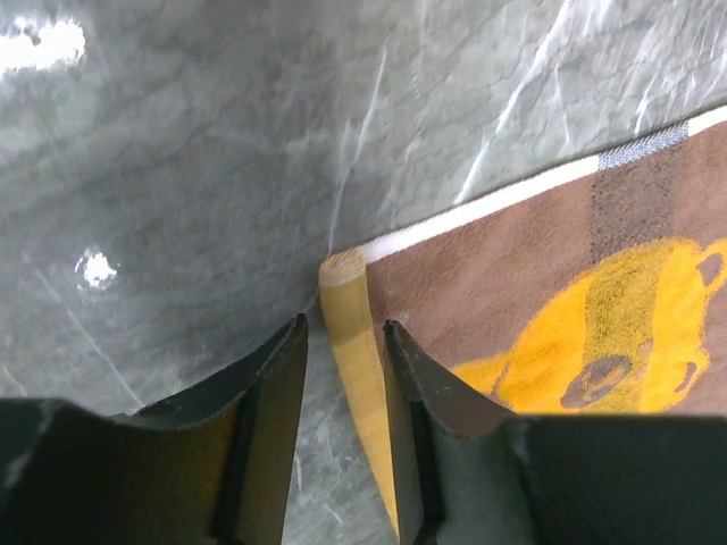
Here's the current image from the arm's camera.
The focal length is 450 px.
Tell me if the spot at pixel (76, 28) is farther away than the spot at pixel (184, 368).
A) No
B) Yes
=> A
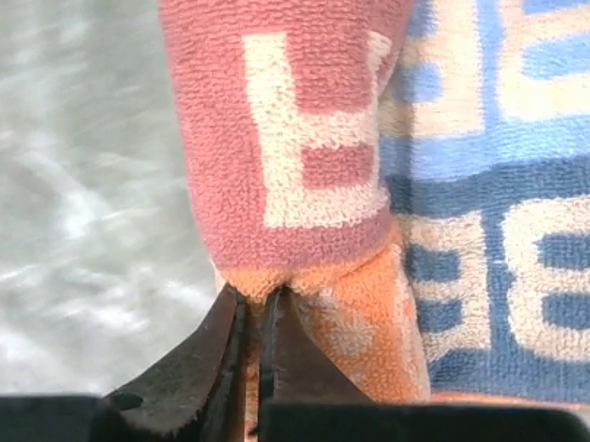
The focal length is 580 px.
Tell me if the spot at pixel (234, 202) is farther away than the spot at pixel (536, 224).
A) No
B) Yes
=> A
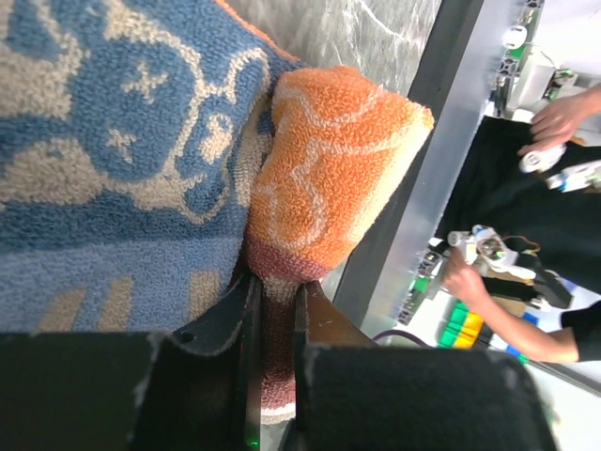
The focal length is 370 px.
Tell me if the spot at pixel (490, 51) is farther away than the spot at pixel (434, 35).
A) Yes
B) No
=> A
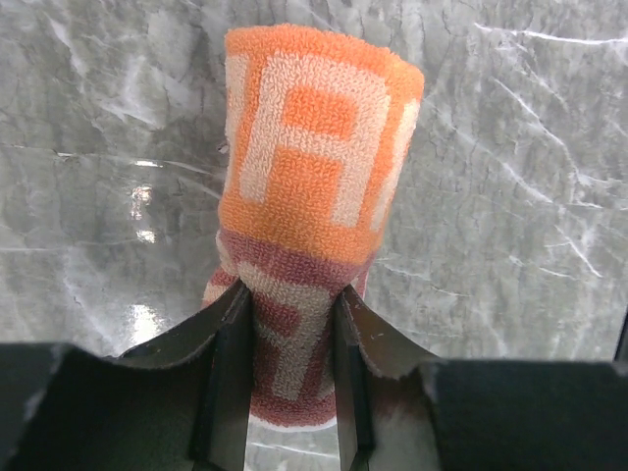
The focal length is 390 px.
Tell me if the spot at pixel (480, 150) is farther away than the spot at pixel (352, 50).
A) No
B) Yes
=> B
